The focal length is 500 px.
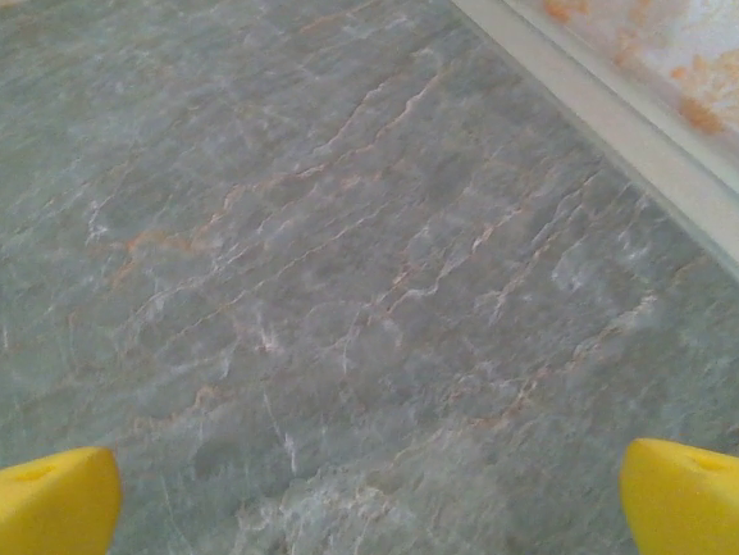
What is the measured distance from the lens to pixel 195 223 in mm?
221

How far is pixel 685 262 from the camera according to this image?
0.194 meters

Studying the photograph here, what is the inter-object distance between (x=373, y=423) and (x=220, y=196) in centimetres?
12.7

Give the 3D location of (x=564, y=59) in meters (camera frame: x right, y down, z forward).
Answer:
(0.114, -0.128, 0.292)

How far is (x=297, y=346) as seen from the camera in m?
0.185

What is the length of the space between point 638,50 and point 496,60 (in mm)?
117

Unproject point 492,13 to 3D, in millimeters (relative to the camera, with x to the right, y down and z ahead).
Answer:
(81, -173, 327)

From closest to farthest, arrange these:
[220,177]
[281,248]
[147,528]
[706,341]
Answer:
1. [147,528]
2. [706,341]
3. [281,248]
4. [220,177]

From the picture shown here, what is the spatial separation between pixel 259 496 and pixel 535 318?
0.113 m

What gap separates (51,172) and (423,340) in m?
0.203

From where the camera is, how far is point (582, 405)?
0.165m

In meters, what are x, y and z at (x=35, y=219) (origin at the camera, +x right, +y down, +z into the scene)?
(-0.155, -0.027, 0.229)

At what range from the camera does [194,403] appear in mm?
175

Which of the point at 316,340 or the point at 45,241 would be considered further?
the point at 45,241

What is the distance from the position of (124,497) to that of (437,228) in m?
0.150

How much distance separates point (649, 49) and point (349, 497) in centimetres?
32.1

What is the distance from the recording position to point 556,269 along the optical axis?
0.196 metres

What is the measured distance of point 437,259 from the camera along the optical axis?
0.202 meters

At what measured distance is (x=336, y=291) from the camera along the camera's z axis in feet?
0.645

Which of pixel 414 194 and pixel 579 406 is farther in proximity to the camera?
pixel 414 194

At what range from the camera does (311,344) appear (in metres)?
0.185

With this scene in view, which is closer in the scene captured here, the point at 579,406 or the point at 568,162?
the point at 579,406

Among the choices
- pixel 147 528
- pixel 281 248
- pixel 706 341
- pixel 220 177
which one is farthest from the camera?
pixel 220 177
